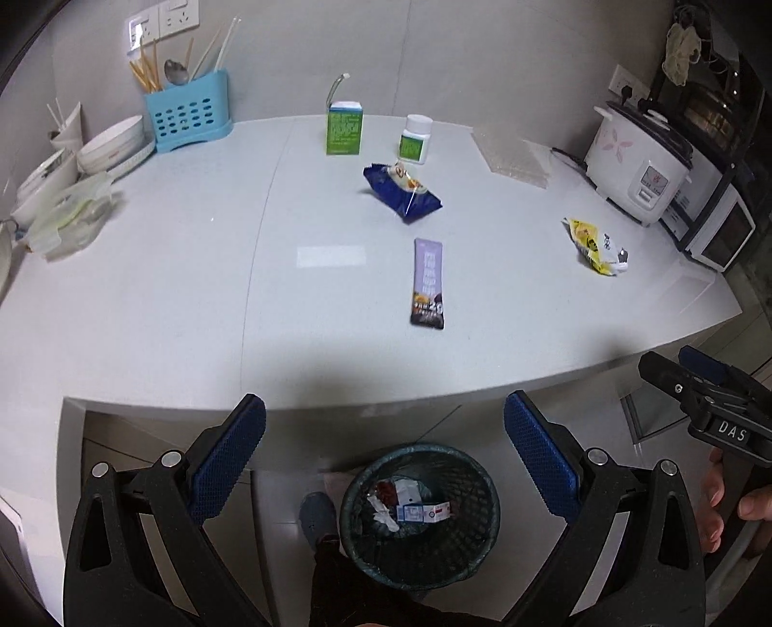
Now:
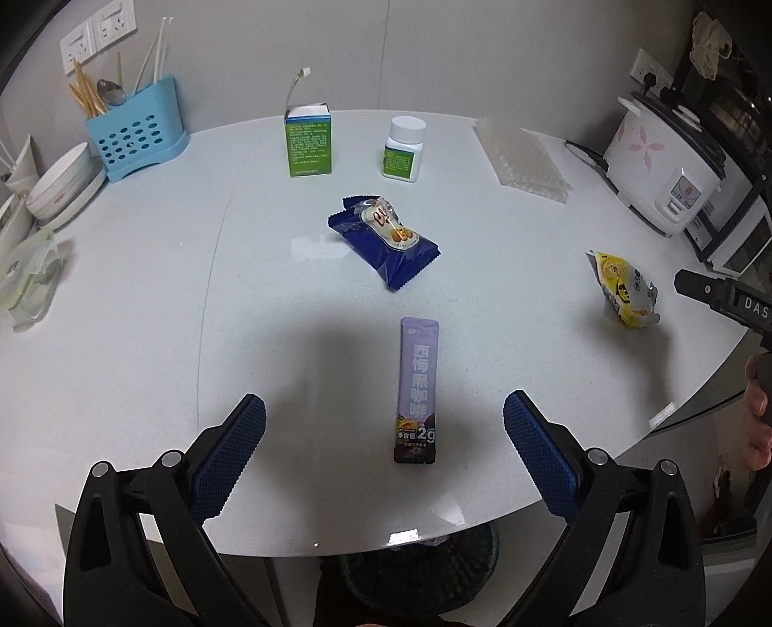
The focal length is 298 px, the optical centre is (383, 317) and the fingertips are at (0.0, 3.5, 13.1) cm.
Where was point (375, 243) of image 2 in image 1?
[395, 190]
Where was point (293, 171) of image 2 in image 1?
[329, 150]
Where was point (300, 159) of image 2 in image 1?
[336, 141]
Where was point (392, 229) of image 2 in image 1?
[408, 179]
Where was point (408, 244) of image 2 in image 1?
[419, 191]
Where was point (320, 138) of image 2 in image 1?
[353, 125]
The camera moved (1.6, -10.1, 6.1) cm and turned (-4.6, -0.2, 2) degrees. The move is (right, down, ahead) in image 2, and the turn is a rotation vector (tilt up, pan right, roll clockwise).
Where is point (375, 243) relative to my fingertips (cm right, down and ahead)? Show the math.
Match in image 1: (395, 190)
Lens distortion: too large to triangulate
Estimated depth ≈ 22.5 cm
Right of the camera = (x − centre x) × depth ÷ focal length = (375 − 383) × 22.5 ÷ 298 = -0.6 cm
Down from the camera = (y − centre y) × depth ÷ focal length = (243 − 317) × 22.5 ÷ 298 = -5.6 cm
Offset = (right, down, depth) − fingertips = (-0.6, -5.6, 22.5) − (0.0, 3.5, 13.1) = (-0.6, -9.1, 9.4) cm
Between the fingers? no
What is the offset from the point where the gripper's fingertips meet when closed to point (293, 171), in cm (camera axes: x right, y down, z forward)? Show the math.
Match in image 1: (329, 150)
Lens distortion: too large to triangulate
Estimated depth ≈ 28.6 cm
Right of the camera ≈ -9.8 cm
Down from the camera ≈ -15.8 cm
Offset = (right, down, depth) − fingertips = (-9.8, -15.8, 28.6) − (0.0, 3.5, 13.1) = (-9.8, -19.3, 15.5) cm
Between the fingers? no
